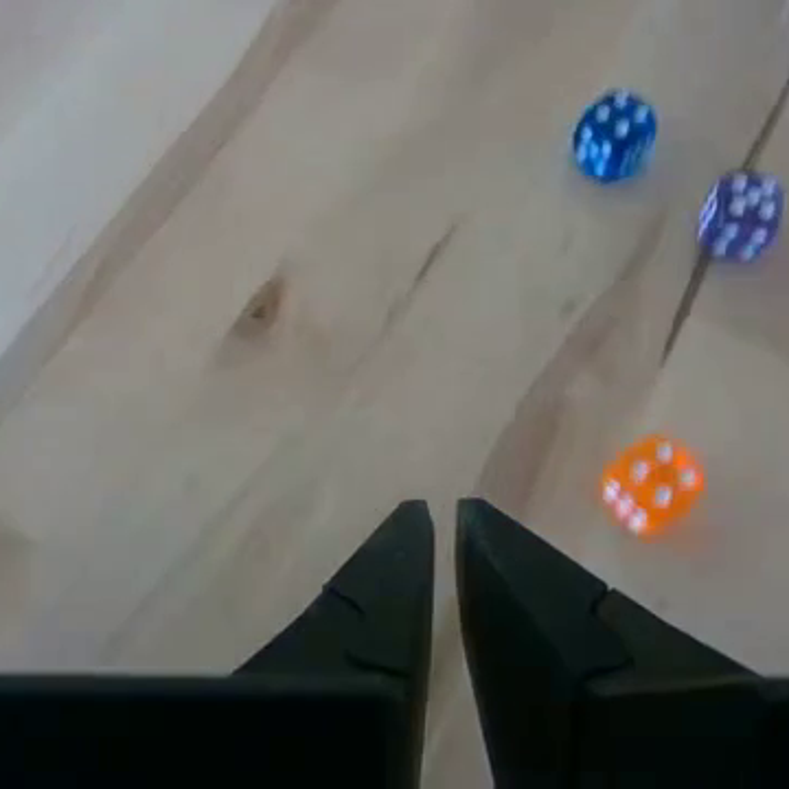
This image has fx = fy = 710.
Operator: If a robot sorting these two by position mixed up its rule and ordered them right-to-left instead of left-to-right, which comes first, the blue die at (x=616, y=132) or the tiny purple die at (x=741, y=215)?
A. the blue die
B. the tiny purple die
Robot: B
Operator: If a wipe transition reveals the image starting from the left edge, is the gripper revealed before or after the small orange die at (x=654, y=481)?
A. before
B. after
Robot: A
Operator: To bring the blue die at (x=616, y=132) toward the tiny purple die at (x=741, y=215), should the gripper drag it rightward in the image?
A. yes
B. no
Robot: A
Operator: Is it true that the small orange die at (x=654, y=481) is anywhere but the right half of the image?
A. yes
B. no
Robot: B
